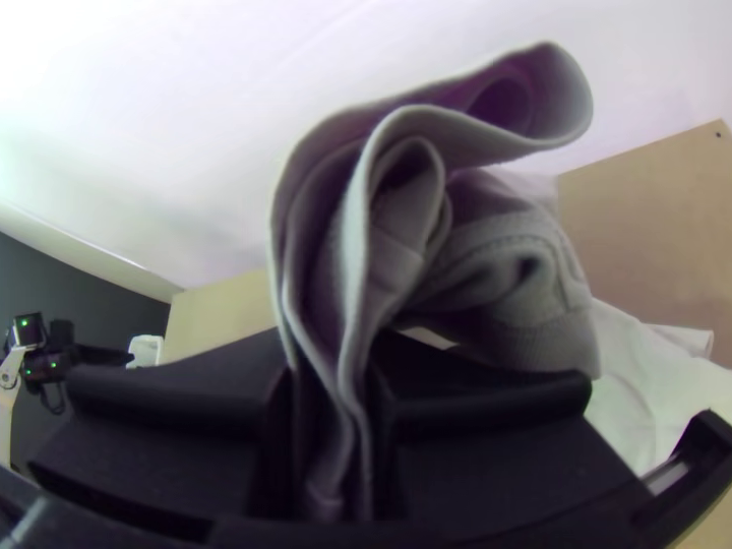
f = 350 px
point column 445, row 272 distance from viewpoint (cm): 8.4
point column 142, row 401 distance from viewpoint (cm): 3.7
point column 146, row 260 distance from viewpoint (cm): 102.4
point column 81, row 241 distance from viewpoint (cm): 92.9
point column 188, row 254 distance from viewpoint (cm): 93.0
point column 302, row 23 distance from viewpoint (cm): 30.0
